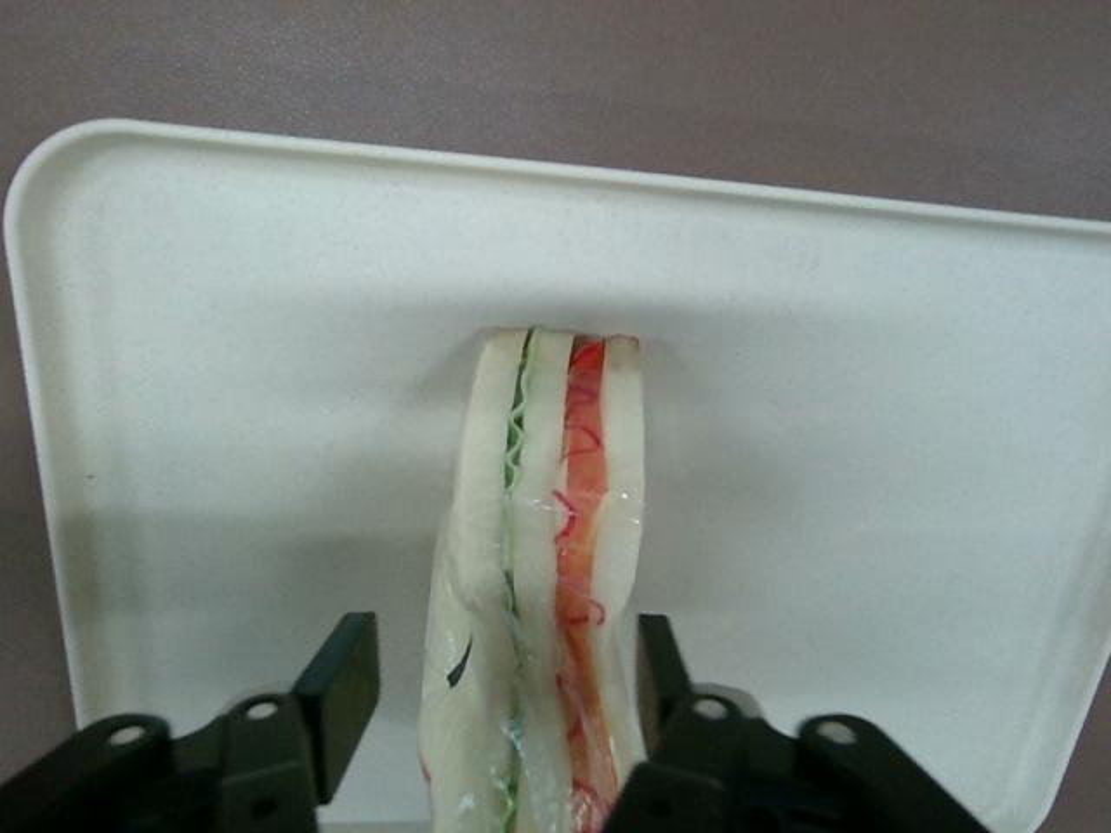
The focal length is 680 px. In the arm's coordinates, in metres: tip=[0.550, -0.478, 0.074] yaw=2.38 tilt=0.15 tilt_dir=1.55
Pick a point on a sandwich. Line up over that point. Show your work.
Sandwich: at (542, 521)
Spot straight below the gripper: (509, 632)
Gap right in the image ≈ 0.009 m
Gap up in the image ≈ 0.027 m
Image right, in the arm's axes = (cos(yaw), sin(yaw)) = (cos(2.38), sin(2.38)) = (-0.724, 0.690)
Image up, in the arm's axes = (-sin(yaw), cos(yaw)) = (-0.690, -0.724)
Move = gap right × image right + gap up × image up = 0.009 × (-0.724, 0.690) + 0.027 × (-0.690, -0.724) = (-0.025, -0.013) m
Target = tip + move = (0.550, -0.478) + (-0.025, -0.013) = (0.525, -0.491) m
Distance to move = √((-0.025)² + (-0.013)²) = 0.028 m
Lined up before the move (within 0.02 m)? 0.028 ≥ 0.02, so no
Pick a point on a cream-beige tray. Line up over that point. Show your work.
Cream-beige tray: at (243, 347)
Spot straight below the gripper: (509, 632)
Gap right in the image ≈ -0.076 m
Gap up in the image ≈ 0.064 m
Image right, in the arm's axes = (cos(yaw), sin(yaw)) = (cos(2.38), sin(2.38)) = (-0.724, 0.690)
Image up, in the arm's axes = (-sin(yaw), cos(yaw)) = (-0.690, -0.724)
Move = gap right × image right + gap up × image up = -0.076 × (-0.724, 0.690) + 0.064 × (-0.690, -0.724) = (0.011, -0.099) m
Target = tip + move = (0.550, -0.478) + (0.011, -0.099) = (0.561, -0.577) m
Distance to move = √(0.011² + (-0.099)²) = 0.100 m
Lined up before the move (within 0.02 m)? 0.100 ≥ 0.02, so no
